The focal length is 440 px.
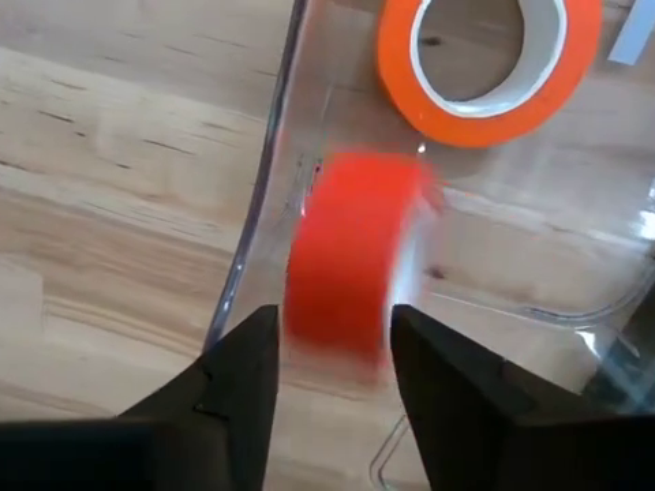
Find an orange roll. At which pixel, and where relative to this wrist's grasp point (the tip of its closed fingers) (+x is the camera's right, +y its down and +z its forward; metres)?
(489, 62), offset (0.053, -0.083, 0.048)

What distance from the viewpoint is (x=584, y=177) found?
0.17 m

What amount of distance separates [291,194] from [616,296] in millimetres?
146

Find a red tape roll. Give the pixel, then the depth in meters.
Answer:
(352, 259), 0.102 meters

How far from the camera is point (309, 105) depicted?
167 millimetres

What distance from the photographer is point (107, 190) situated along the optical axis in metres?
0.18

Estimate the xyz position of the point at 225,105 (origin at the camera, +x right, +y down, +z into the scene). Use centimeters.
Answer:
(-3.9, -5.4, 16.7)

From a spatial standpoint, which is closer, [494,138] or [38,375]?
[494,138]

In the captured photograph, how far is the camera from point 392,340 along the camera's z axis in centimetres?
10.5

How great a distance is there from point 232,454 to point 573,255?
0.573 feet

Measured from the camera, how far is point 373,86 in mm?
163

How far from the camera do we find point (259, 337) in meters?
0.08

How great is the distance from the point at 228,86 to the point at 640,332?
20.5cm

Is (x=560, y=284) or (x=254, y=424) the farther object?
(x=560, y=284)

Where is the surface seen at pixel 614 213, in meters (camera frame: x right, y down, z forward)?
(0.113, -0.013, 0.181)

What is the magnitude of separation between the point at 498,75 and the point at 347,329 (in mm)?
112

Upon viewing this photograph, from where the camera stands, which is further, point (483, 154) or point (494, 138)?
point (483, 154)

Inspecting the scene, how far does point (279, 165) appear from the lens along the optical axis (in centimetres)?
17.6

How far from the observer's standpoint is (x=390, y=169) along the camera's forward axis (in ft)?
0.38
